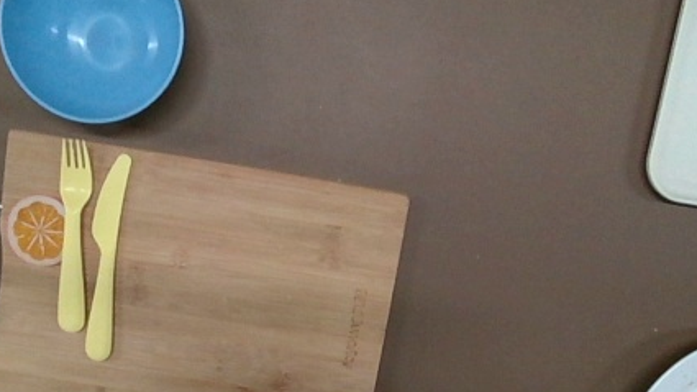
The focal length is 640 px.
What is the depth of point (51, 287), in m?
0.526
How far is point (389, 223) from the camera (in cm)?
52.8
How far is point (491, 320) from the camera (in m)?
0.553
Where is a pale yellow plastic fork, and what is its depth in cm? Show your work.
Position in the image: (77, 179)
Edge pixels: (67, 330), (79, 140)
Apparent size = √((79 - 67)² + (330 - 140)²) = 190 px
Physical size ≈ 15.7 cm
Depth = focal length · physical size / apparent size = 640 · 15.7 / 190 = 52.9 cm
